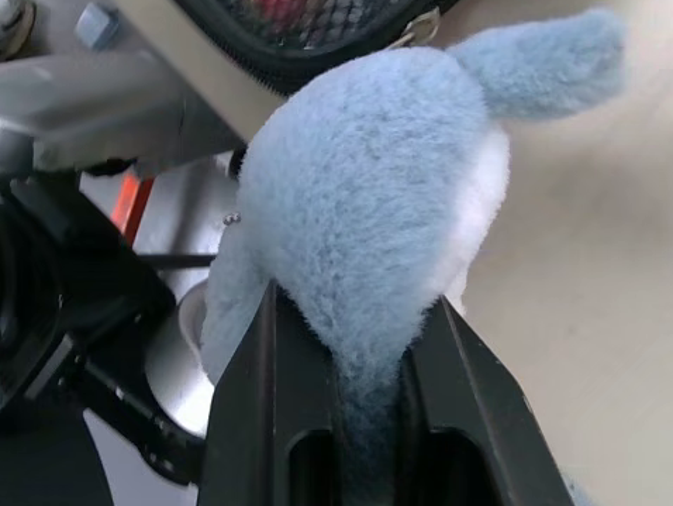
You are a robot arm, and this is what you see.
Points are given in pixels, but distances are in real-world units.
The direct distance between the point at (282, 315) and the point at (414, 181) works out to 0.9 in.
In this photo, of the point at (297, 192) and the point at (166, 113), the more distant one is the point at (166, 113).
The point at (414, 181) has a depth from the camera of 2.8 in.
The point at (670, 202) is at a depth of 6.2 in.
